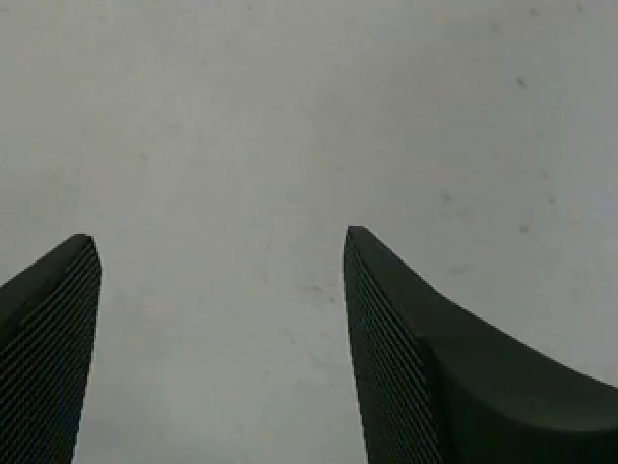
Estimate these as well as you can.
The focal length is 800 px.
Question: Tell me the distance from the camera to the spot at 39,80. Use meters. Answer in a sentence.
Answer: The picture puts the spot at 39,80 at a depth of 0.382 meters.

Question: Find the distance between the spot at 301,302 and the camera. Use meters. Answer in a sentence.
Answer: In this image, the depth of the spot at 301,302 is roughly 0.286 meters.

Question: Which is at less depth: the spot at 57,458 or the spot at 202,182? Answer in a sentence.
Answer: In the comparison between the spot at 57,458 and the spot at 202,182, the closer to the camera is the spot at 57,458.

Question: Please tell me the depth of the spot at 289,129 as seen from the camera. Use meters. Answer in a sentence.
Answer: The camera's distance to the spot at 289,129 comes out to 0.299 meters.

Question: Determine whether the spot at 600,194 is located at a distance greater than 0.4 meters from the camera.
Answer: No.

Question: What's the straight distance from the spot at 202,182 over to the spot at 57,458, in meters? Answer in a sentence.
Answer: The vector from the spot at 202,182 to the spot at 57,458 has a length of 0.207 meters.

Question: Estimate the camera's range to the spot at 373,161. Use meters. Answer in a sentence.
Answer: The spot at 373,161 lies at roughly 0.279 meters from the camera.

